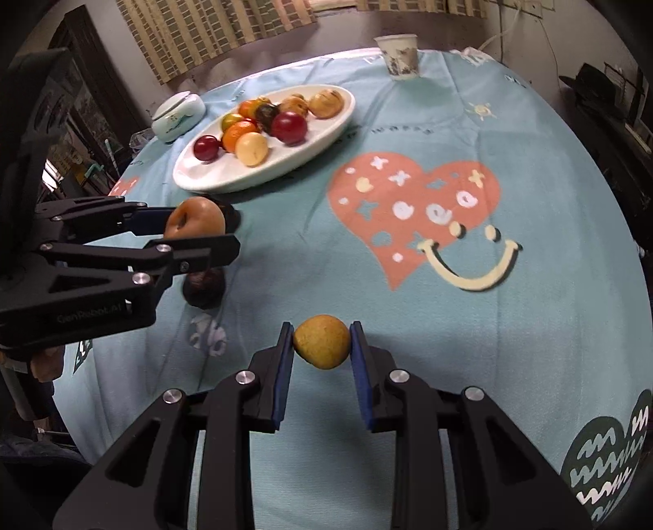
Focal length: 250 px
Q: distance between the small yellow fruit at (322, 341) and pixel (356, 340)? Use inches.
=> 0.6 inches.
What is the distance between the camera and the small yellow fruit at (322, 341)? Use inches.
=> 4.0 inches.
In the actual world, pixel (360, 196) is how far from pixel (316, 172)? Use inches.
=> 2.4 inches.
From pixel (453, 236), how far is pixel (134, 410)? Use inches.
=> 12.5 inches.
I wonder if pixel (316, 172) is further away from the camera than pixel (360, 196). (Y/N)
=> Y.
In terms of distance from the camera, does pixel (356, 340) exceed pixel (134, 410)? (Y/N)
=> N.
